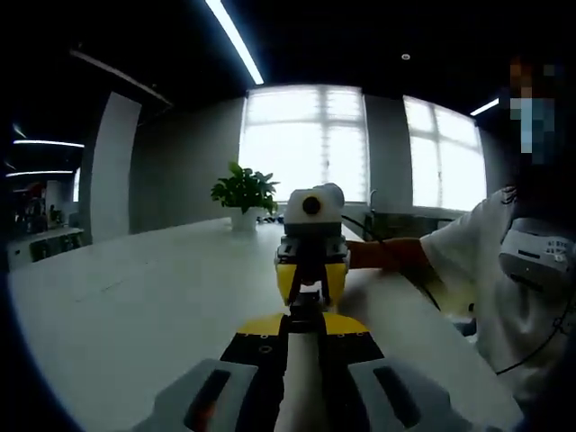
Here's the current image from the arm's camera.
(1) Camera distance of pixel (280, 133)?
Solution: 7.8 ft.
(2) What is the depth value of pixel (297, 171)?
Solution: 8.0 ft.
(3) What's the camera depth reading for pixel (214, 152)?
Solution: 7.6 ft.
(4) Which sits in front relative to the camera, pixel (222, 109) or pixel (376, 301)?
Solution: Pixel (376, 301).
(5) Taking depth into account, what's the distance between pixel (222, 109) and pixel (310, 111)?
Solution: 4.2 ft.
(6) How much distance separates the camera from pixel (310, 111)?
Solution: 7.5 ft.
